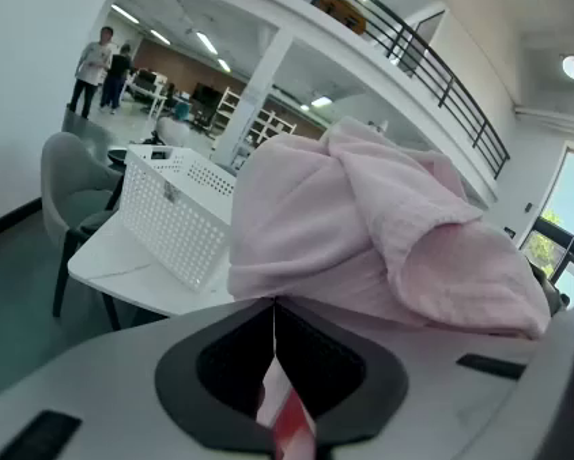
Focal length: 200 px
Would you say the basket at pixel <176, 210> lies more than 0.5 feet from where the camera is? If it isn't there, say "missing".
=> Yes
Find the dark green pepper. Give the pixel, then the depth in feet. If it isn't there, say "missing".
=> missing
